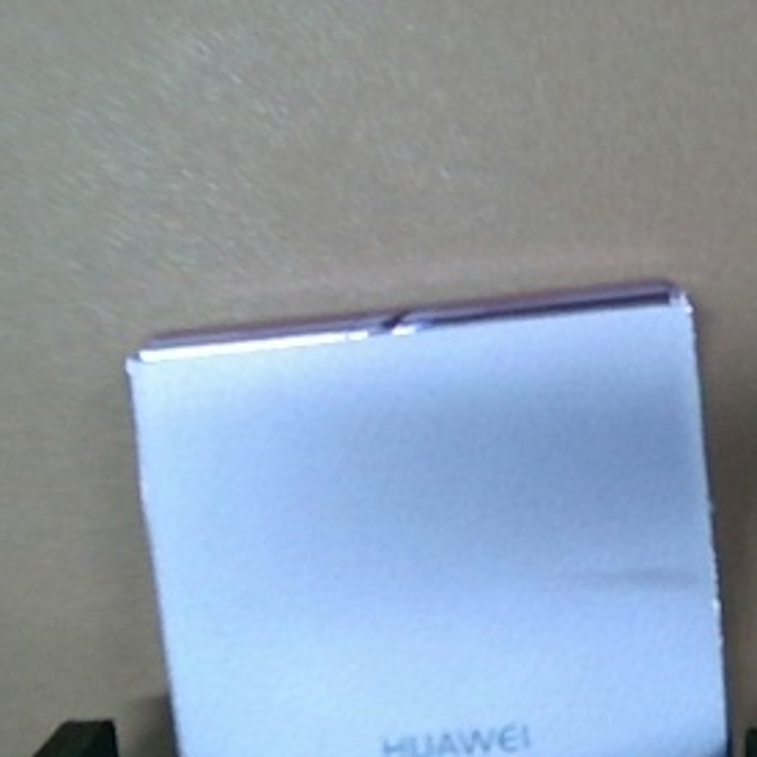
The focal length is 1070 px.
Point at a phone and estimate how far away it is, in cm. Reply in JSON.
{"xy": [429, 615], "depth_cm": 14.3}
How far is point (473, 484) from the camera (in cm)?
14.2
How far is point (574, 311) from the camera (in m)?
0.14
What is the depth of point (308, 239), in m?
0.15
